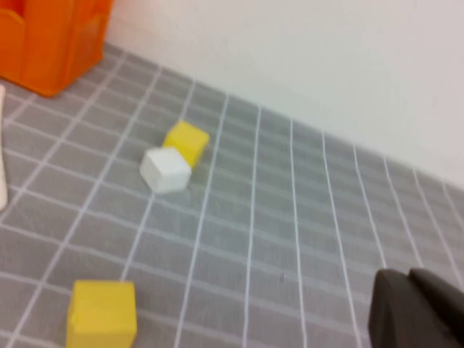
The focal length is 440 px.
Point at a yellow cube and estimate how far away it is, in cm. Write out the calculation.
Position in the image: (189, 139)
Edge pixels: (171, 130), (202, 152)
Size in the image = √((202 - 171)² + (152 - 130)²) = 38 px
Physical size ≈ 3.8 cm
Depth = focal length × physical size / size in the image = 440 × 3.8 / 38 = 44.0 cm
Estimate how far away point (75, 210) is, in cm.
36.0
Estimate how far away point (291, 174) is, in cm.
53.0
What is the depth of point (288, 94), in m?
0.620
